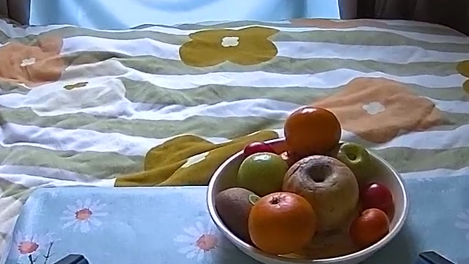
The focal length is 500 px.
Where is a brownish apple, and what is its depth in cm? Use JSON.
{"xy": [322, 187], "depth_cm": 43.7}
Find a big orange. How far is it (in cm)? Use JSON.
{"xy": [312, 132], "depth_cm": 50.9}
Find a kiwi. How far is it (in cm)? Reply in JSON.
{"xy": [234, 205], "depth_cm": 45.0}
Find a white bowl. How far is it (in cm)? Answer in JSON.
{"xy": [344, 259], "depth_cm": 40.1}
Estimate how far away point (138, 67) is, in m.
1.220
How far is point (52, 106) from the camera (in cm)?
109.7
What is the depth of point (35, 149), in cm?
96.3
